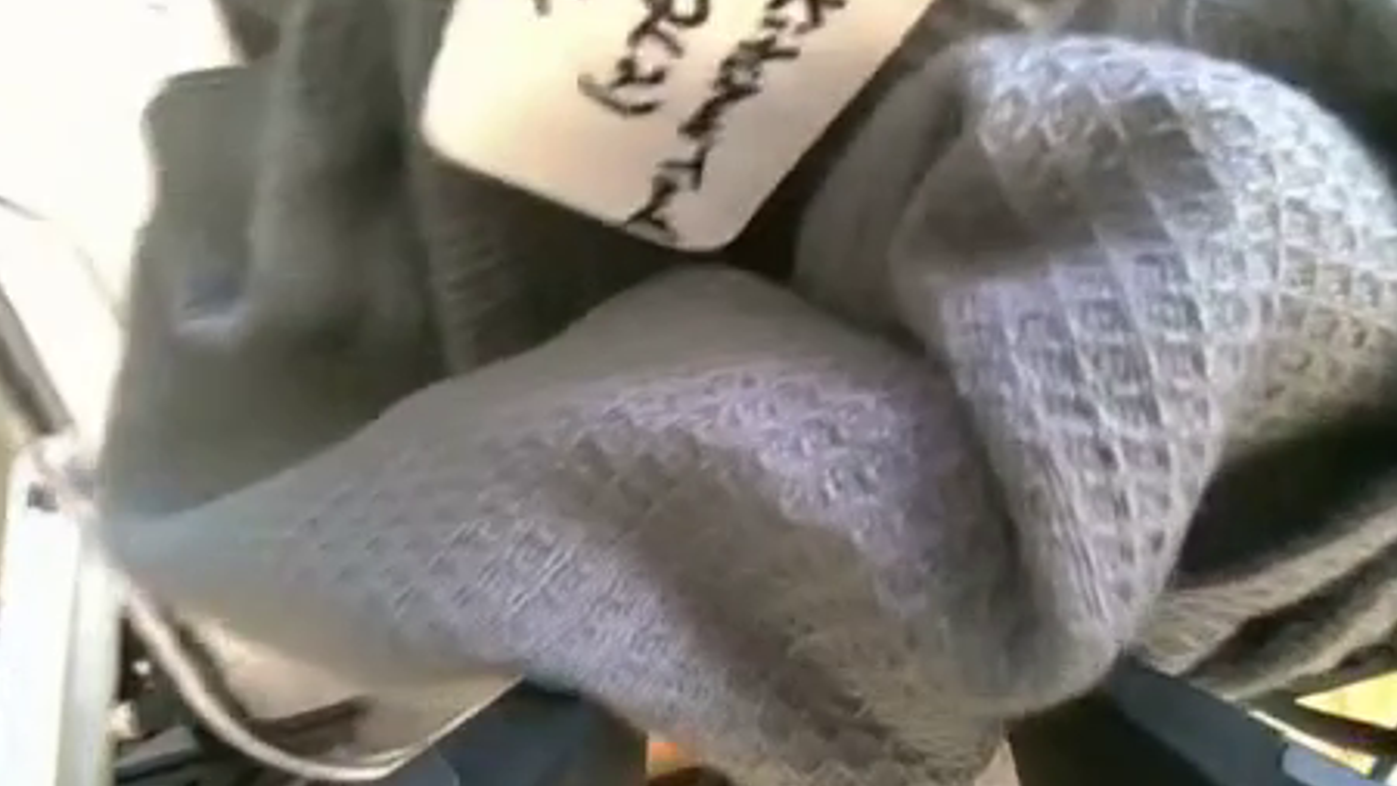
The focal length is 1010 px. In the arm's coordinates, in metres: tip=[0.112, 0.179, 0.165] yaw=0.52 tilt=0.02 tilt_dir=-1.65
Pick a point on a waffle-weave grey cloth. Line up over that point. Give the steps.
Waffle-weave grey cloth: pixel (979, 389)
Spot straight below the gripper: (842, 659)
Error right in the image ≈ 0.007 m
Error up in the image ≈ 0.037 m
Image right, in the arm's axes = (cos(yaw), sin(yaw)) = (cos(0.52), sin(0.52)) = (0.868, 0.497)
Image up, in the arm's axes = (-sin(yaw), cos(yaw)) = (-0.497, 0.868)
Move = error right × image right + error up × image up = 0.007 × (0.868, 0.497) + 0.037 × (-0.497, 0.868) = (-0.012, 0.036) m
Goal = tip + move = (0.112, 0.179) + (-0.012, 0.036) = (0.100, 0.215) m
Distance to move = √((-0.012)² + 0.036²) = 0.038 m
Lined up already (within 0.02 m)? 0.038 ≥ 0.02, so no
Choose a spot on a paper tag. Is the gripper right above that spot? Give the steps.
Paper tag: pixel (678, 63)
Spot straight below the gripper: (842, 659)
Error right in the image ≈ -0.015 m
Error up in the image ≈ 0.060 m
Image right, in the arm's axes = (cos(yaw), sin(yaw)) = (cos(0.52), sin(0.52)) = (0.868, 0.497)
Image up, in the arm's axes = (-sin(yaw), cos(yaw)) = (-0.497, 0.868)
Move = error right × image right + error up × image up = -0.015 × (0.868, 0.497) + 0.060 × (-0.497, 0.868) = (-0.043, 0.045) m
Goal = tip + move = (0.112, 0.179) + (-0.043, 0.045) = (0.069, 0.224) m
Distance to move = √((-0.043)² + 0.045²) = 0.062 m
Lined up (within 0.02 m)? 0.062 ≥ 0.02, so no
